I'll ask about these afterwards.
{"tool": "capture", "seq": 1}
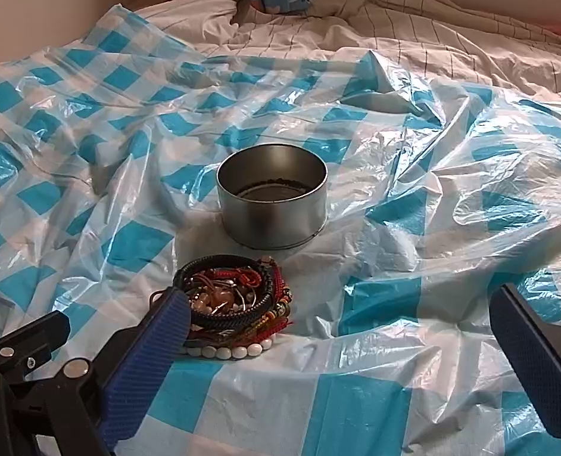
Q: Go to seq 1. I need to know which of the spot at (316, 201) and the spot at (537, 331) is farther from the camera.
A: The spot at (316, 201).
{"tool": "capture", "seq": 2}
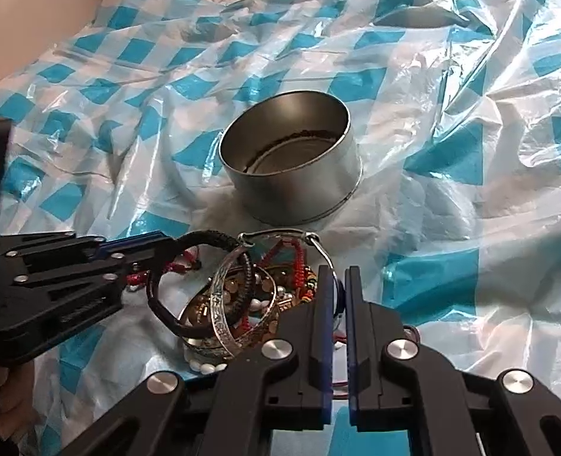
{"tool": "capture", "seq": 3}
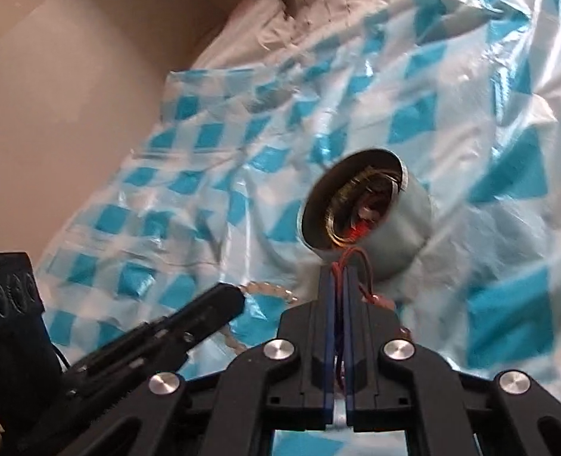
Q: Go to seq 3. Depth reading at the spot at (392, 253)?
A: About 0.248 m.
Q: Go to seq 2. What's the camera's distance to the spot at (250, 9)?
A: About 0.584 m.
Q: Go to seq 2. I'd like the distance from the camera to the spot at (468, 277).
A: About 0.173 m.
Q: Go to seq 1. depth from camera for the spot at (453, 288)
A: About 0.238 m.
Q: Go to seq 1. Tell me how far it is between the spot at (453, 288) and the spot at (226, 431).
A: About 0.178 m.
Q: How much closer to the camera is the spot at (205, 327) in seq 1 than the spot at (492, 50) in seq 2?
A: 0.049 m.
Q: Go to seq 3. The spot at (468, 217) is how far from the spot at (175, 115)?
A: About 0.699 m.
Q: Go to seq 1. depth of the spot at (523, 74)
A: About 0.597 m.
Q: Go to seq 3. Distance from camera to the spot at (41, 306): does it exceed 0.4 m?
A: No.
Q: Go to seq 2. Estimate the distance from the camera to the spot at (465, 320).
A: About 0.165 m.
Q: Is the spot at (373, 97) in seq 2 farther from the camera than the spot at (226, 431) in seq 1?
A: Yes.
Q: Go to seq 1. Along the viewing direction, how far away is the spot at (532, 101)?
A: About 0.493 m.
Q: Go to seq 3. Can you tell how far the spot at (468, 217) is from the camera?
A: About 0.212 m.
